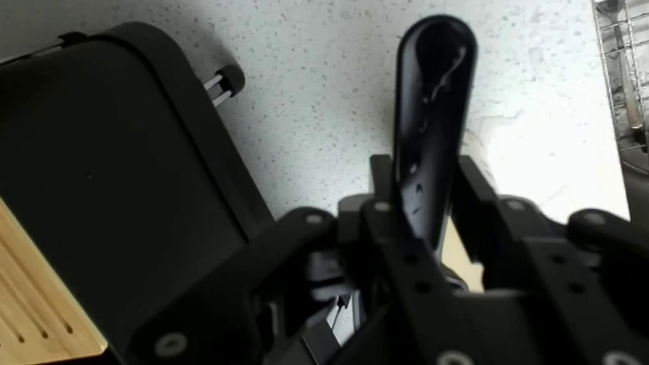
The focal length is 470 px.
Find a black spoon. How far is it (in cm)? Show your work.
Location: (433, 92)
Edges: (394, 128), (460, 139)
Size in the image = sqrt((460 - 394)**2 + (139 - 128)**2) = 67 px
Actual size ~ 1.9 cm
Distance = focal length * actual size / size in the image = 470 * 1.9 / 67 = 13.3 cm
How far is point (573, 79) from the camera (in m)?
0.277
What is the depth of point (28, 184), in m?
0.162
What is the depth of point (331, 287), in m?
0.121
